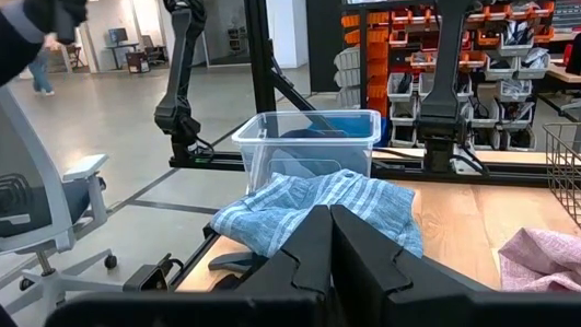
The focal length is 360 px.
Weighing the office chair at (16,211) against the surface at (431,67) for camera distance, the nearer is the office chair at (16,211).
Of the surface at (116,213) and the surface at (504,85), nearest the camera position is the surface at (504,85).
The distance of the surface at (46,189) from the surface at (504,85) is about 2.36 m.
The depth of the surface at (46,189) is 1.26 m.
